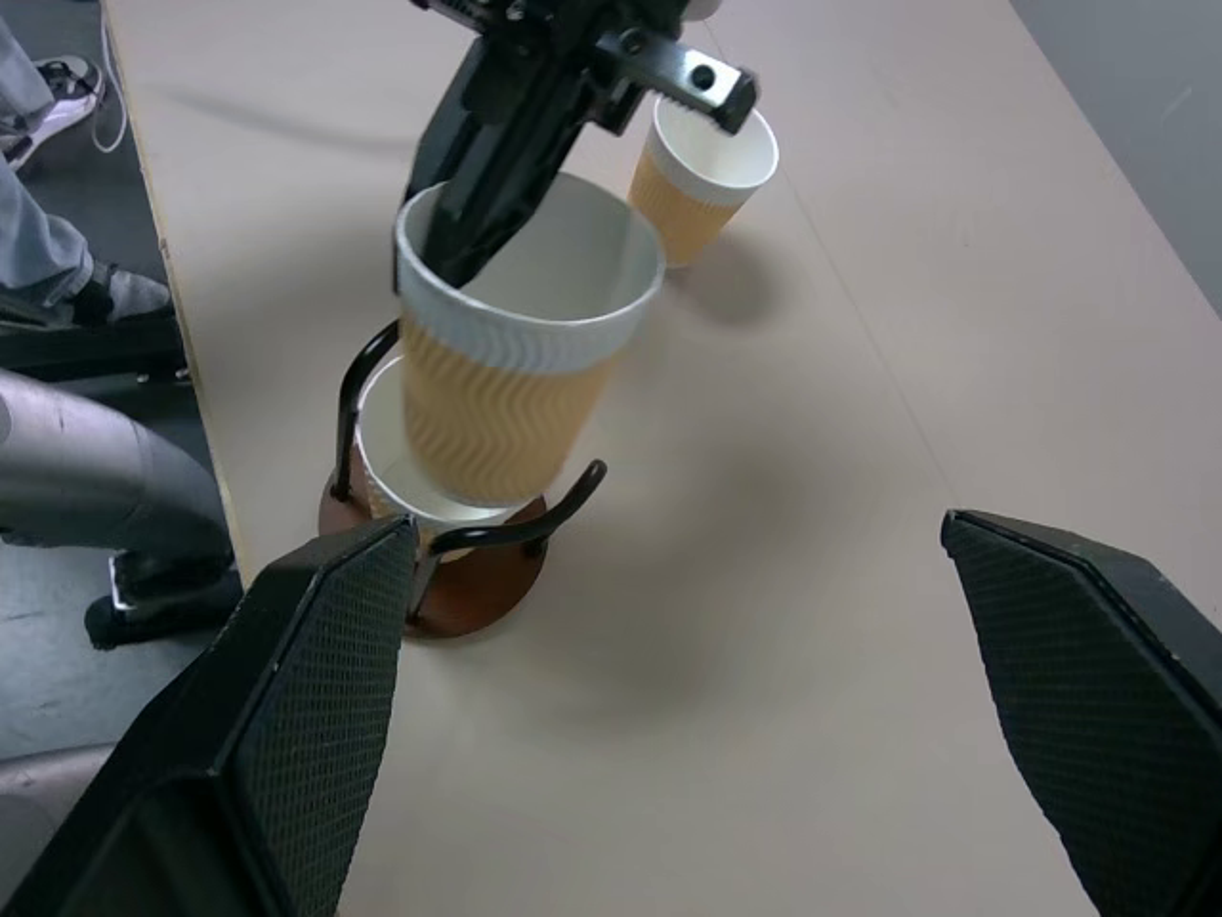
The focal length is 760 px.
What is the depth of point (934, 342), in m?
0.529
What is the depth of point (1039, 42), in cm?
71.4
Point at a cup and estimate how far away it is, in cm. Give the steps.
Position in the image: (673, 186)
Edge pixels: (639, 166), (746, 199)
Size in the image = sqrt((746 - 639)**2 + (199 - 166)**2) = 112 px
Actual size ~ 6.2 cm
Distance from the camera = focal length * actual size / size in the image = 760 * 6.2 / 112 = 42.1 cm
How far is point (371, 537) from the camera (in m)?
0.090
